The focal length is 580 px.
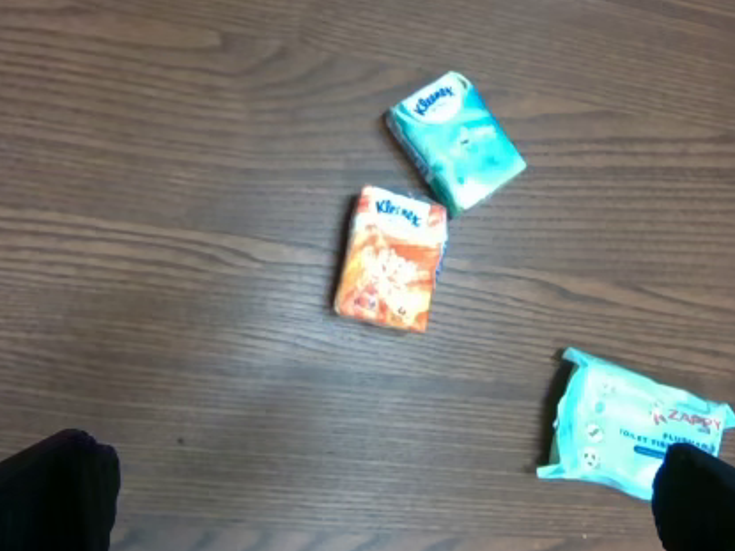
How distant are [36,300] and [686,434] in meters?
0.381

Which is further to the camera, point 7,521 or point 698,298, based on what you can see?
point 698,298

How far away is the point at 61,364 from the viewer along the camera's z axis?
1.006 ft

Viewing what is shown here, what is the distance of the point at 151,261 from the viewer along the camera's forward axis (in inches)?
12.62

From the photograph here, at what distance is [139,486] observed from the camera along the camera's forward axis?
0.308m

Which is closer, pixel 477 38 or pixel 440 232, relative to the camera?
pixel 440 232

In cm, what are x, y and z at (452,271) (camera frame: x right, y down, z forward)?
(5.3, -0.2, 35.5)

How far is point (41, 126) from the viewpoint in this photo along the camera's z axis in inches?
12.46

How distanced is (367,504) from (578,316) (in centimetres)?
17.6

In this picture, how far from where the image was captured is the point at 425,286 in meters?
0.320

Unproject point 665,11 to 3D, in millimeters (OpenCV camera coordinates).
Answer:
(220, -195, 412)

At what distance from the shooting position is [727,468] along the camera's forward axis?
0.080 m

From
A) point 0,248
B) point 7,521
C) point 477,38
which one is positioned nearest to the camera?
point 7,521

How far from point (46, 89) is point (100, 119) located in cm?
3.2

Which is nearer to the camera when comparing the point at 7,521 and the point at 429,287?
the point at 7,521

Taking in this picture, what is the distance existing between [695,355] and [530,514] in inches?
6.19

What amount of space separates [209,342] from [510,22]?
286mm

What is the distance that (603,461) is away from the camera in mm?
337

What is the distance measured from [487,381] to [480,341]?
25mm

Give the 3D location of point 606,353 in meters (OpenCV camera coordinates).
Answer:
(0.156, 0.051, 0.370)

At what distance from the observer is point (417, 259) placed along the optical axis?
1.049ft

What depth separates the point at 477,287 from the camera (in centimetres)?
35.7

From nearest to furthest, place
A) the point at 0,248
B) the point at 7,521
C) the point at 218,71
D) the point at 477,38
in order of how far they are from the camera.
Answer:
1. the point at 7,521
2. the point at 0,248
3. the point at 218,71
4. the point at 477,38
